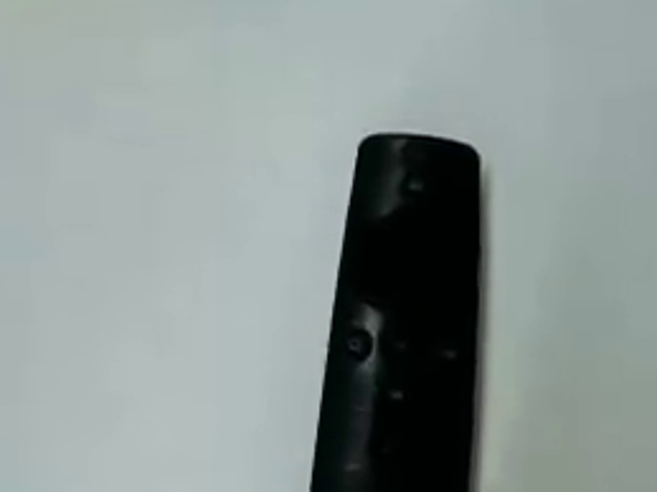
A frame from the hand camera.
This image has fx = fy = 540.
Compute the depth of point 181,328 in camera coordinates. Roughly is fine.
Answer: 0.15 meters.
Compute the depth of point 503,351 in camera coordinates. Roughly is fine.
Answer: 0.14 meters.
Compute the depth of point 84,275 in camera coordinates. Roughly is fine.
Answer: 0.16 meters.
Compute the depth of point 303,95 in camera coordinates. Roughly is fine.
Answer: 0.19 meters.
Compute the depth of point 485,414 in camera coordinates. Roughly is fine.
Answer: 0.13 meters.
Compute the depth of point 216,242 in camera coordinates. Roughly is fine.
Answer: 0.16 meters.
